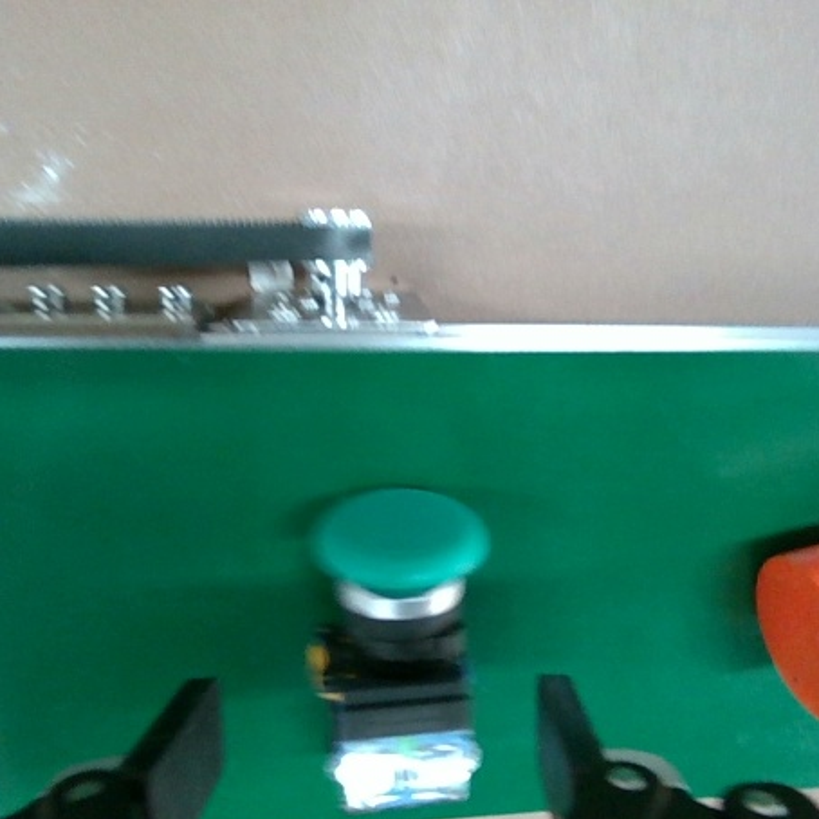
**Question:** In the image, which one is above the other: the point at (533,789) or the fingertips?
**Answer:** the fingertips

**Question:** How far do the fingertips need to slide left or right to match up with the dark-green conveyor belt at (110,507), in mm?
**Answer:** left by 66mm

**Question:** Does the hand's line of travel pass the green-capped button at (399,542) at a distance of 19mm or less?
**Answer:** no

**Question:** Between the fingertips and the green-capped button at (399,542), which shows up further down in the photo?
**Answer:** the fingertips

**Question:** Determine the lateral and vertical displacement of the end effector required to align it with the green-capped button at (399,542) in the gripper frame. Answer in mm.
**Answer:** right by 4mm and up by 37mm

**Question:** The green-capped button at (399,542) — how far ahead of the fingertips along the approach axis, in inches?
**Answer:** 0.3in

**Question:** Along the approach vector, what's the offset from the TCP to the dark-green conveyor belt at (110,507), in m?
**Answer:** 0.010m

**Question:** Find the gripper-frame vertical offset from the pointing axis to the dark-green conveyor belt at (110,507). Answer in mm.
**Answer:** up by 45mm

